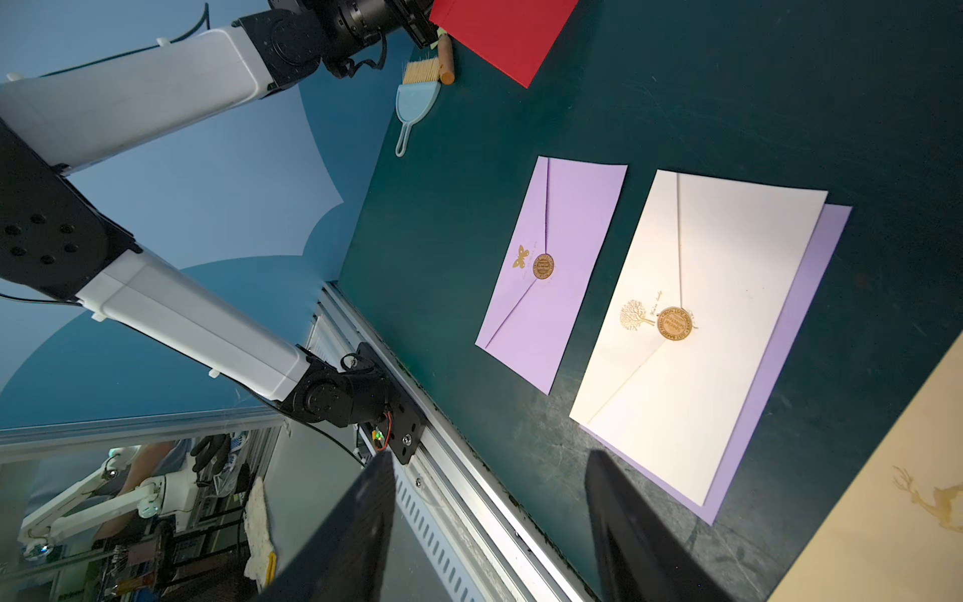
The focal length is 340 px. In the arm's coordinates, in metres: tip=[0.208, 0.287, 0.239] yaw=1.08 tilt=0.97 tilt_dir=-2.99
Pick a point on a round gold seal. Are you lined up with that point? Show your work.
Round gold seal: at (673, 318)
Where the gripper would land if lowered straight down: (678, 414)
Error right in the image ≈ 0.006 m
Error up in the image ≈ 0.069 m
Image right, in the arm's axes = (cos(yaw), sin(yaw)) = (cos(1.08), sin(1.08)) = (0.471, 0.882)
Image up, in the arm's axes = (-sin(yaw), cos(yaw)) = (-0.882, 0.471)
Move = error right × image right + error up × image up = 0.006 × (0.471, 0.882) + 0.069 × (-0.882, 0.471) = (-0.058, 0.038) m
New position = tip + move = (0.208, 0.287) + (-0.058, 0.038) = (0.150, 0.325) m
Distance to move = √((-0.058)² + 0.038²) = 0.069 m
Lined up (within 0.02 m)? 0.069 ≥ 0.02, so no
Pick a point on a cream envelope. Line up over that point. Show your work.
Cream envelope: at (720, 241)
Where the gripper would land if lowered straight down: (678, 414)
Error right in the image ≈ 0.045 m
Error up in the image ≈ 0.122 m
Image right, in the arm's axes = (cos(yaw), sin(yaw)) = (cos(1.08), sin(1.08)) = (0.471, 0.882)
Image up, in the arm's axes = (-sin(yaw), cos(yaw)) = (-0.882, 0.471)
Move = error right × image right + error up × image up = 0.045 × (0.471, 0.882) + 0.122 × (-0.882, 0.471) = (-0.086, 0.097) m
New position = tip + move = (0.208, 0.287) + (-0.086, 0.097) = (0.122, 0.384) m
Distance to move = √((-0.086)² + 0.097²) = 0.130 m
Lined up before the move (within 0.02 m)? 0.130 ≥ 0.02, so no
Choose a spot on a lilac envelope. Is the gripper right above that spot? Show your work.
Lilac envelope: at (573, 189)
Where the gripper would land if lowered straight down: (678, 414)
Error right in the image ≈ -0.072 m
Error up in the image ≈ 0.204 m
Image right, in the arm's axes = (cos(yaw), sin(yaw)) = (cos(1.08), sin(1.08)) = (0.471, 0.882)
Image up, in the arm's axes = (-sin(yaw), cos(yaw)) = (-0.882, 0.471)
Move = error right × image right + error up × image up = -0.072 × (0.471, 0.882) + 0.204 × (-0.882, 0.471) = (-0.214, 0.033) m
New position = tip + move = (0.208, 0.287) + (-0.214, 0.033) = (-0.006, 0.320) m
Distance to move = √((-0.214)² + 0.033²) = 0.217 m
Lined up (within 0.02 m)? 0.217 ≥ 0.02, so no
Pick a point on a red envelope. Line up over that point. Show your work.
Red envelope: at (509, 32)
Where the gripper would land if lowered straight down: (678, 414)
Error right in the image ≈ -0.091 m
Error up in the image ≈ 0.339 m
Image right, in the arm's axes = (cos(yaw), sin(yaw)) = (cos(1.08), sin(1.08)) = (0.471, 0.882)
Image up, in the arm's axes = (-sin(yaw), cos(yaw)) = (-0.882, 0.471)
Move = error right × image right + error up × image up = -0.091 × (0.471, 0.882) + 0.339 × (-0.882, 0.471) = (-0.342, 0.079) m
New position = tip + move = (0.208, 0.287) + (-0.342, 0.079) = (-0.134, 0.366) m
Distance to move = √((-0.342)² + 0.079²) = 0.351 m
Lined up before the move (within 0.02 m)? 0.351 ≥ 0.02, so no
